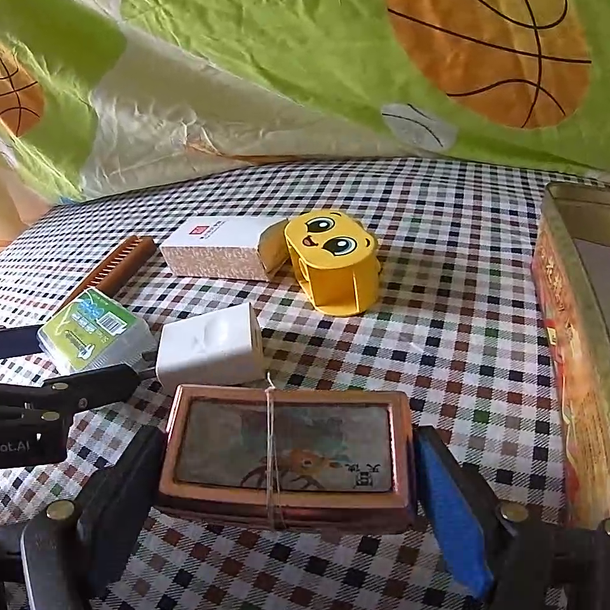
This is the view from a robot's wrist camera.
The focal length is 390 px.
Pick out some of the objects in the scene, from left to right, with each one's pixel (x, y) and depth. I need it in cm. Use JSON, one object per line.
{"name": "brown comb", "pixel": [125, 260], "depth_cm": 27.6}
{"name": "white plastic charger", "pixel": [222, 347], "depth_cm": 17.3}
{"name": "white cardboard box", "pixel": [253, 248], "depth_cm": 21.6}
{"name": "yellow smiley toy", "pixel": [335, 262], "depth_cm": 18.5}

